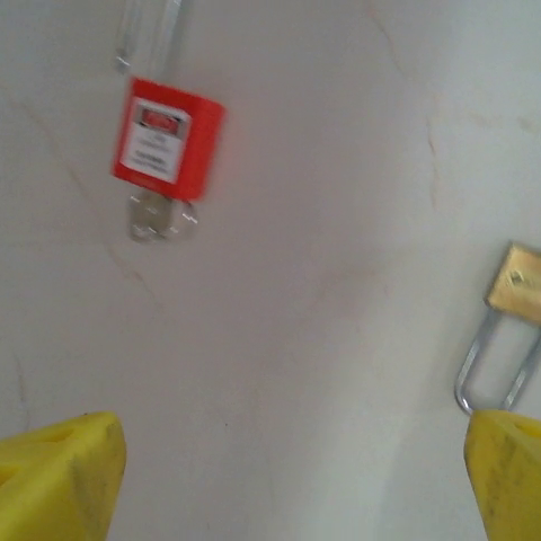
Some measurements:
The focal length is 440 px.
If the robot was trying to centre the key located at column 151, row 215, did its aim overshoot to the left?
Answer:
No
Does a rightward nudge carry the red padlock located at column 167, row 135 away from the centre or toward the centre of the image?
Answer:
Toward the centre
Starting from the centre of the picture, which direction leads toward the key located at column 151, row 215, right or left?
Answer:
Left
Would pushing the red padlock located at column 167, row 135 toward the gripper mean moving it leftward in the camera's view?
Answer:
No
